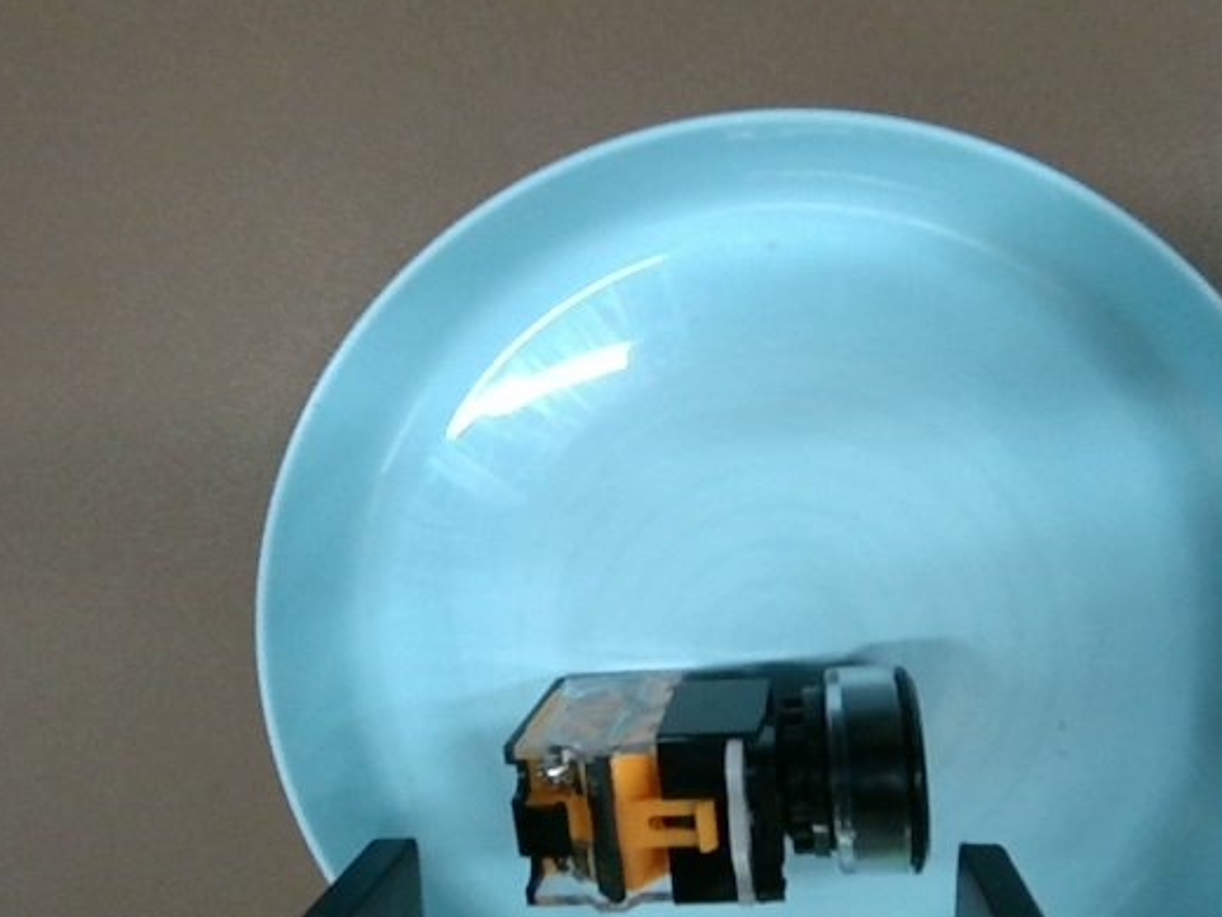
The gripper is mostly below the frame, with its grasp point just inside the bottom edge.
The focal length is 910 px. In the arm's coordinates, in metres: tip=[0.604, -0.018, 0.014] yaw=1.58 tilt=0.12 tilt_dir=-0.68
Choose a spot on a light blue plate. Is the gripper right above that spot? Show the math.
Light blue plate: at (811, 396)
Where the gripper would land: (699, 848)
Error right in the picture ≈ 0.023 m
Error up in the picture ≈ 0.088 m
Picture right, in the arm's axes = (cos(yaw), sin(yaw)) = (cos(1.58), sin(1.58)) = (-0.009, 1.000)
Picture up, in the arm's axes = (-sin(yaw), cos(yaw)) = (-1.000, -0.009)
Move = error right · picture right + error up · picture up = 0.023 · (-0.009, 1.000) + 0.088 · (-1.000, -0.009) = (-0.088, 0.022) m
New position = tip + move = (0.604, -0.018) + (-0.088, 0.022) = (0.516, 0.004) m
Length of the move = √((-0.088)² + 0.022²) = 0.091 m
Lined up (within 0.02 m)? 0.091 ≥ 0.02, so no
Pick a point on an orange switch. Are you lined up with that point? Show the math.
Orange switch: at (717, 800)
Where the gripper would land: (699, 848)
Error right in the picture ≈ 0.008 m
Error up in the picture ≈ 0.026 m
Picture right, in the arm's axes = (cos(yaw), sin(yaw)) = (cos(1.58), sin(1.58)) = (-0.009, 1.000)
Picture up, in the arm's axes = (-sin(yaw), cos(yaw)) = (-1.000, -0.009)
Move = error right · picture right + error up · picture up = 0.008 · (-0.009, 1.000) + 0.026 · (-1.000, -0.009) = (-0.026, 0.008) m
New position = tip + move = (0.604, -0.018) + (-0.026, 0.008) = (0.578, -0.010) m
Length of the move = √((-0.026)² + 0.008²) = 0.027 m
Lined up (within 0.02 m)? 0.027 ≥ 0.02, so no
